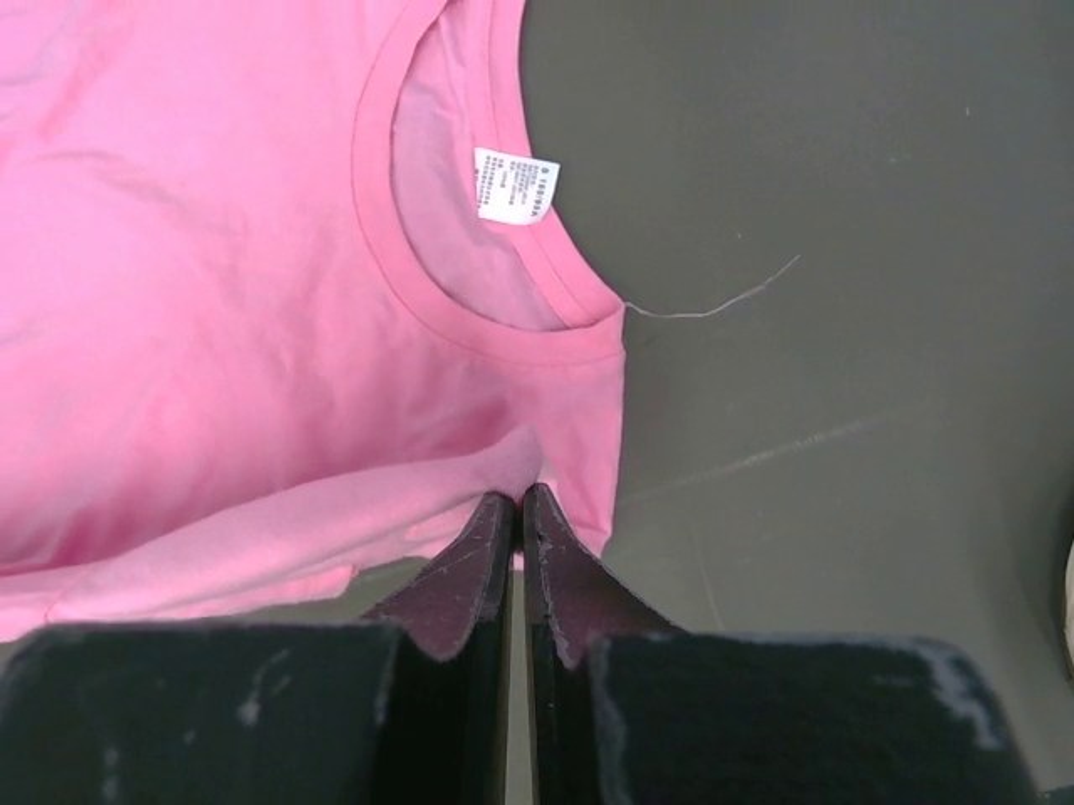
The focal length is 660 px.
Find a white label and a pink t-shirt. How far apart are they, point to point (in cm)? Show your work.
White label: at (516, 185), depth ≈ 29.9 cm
Pink t-shirt: at (277, 353), depth ≈ 31.3 cm
Offset across the image ≈ 13.7 cm
Depth offset = 31.3 − 29.9 = 1.4 cm
Total distance = √(offset across the image² + depth offset²) = √(13.7² + 1.4²) = 13.8 cm
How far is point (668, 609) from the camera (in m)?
0.305
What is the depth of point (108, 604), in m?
0.302
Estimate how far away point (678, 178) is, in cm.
29.6
